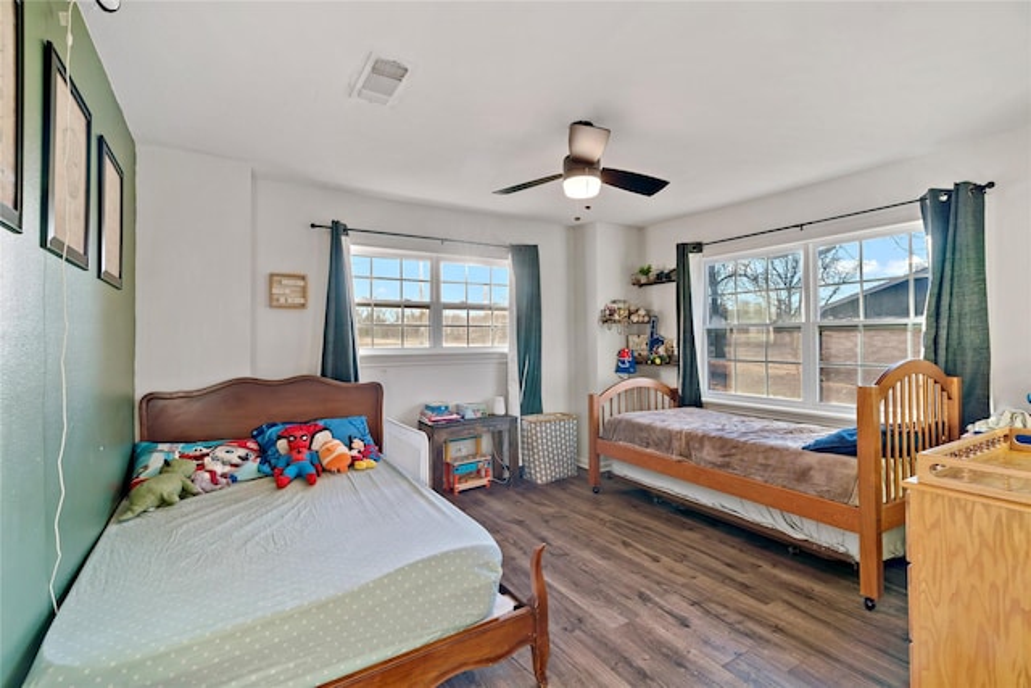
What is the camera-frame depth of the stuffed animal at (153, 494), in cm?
223.8
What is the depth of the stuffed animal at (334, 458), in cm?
277.7
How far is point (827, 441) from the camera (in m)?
2.551
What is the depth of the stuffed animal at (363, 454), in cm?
295.1
